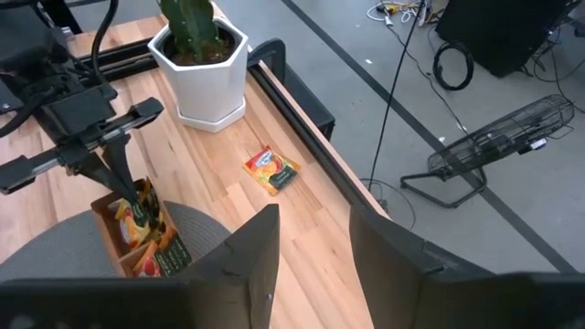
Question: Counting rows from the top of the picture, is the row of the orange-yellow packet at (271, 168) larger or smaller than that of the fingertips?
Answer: smaller

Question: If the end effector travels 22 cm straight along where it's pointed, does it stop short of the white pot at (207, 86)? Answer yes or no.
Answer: yes

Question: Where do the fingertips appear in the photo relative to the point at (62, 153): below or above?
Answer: below

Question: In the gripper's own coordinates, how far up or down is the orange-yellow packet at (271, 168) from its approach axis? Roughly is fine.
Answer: 12 cm down

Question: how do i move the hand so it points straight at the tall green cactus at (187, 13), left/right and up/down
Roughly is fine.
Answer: 14 cm to the left, 11 cm up

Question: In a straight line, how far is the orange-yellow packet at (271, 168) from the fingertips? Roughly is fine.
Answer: 38 cm

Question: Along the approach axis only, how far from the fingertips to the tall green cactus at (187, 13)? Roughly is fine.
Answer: 33 cm

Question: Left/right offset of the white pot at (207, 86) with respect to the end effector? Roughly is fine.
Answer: 13 cm to the left

